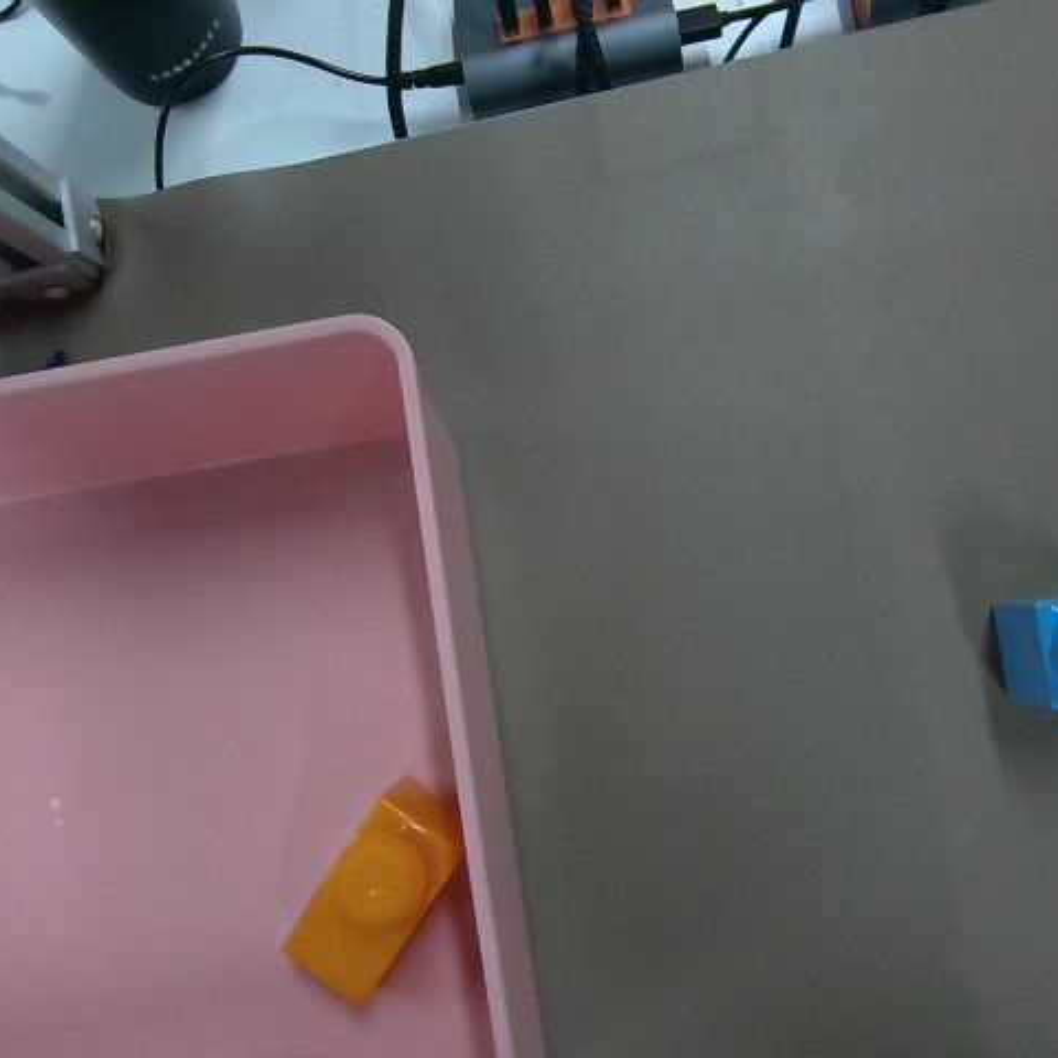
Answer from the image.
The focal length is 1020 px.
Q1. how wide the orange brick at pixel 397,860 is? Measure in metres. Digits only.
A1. 0.028

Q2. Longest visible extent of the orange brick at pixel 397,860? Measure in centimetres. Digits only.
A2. 6.4

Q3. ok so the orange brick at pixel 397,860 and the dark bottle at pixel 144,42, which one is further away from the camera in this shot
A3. dark bottle

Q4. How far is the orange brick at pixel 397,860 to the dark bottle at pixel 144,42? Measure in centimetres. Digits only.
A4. 36.6

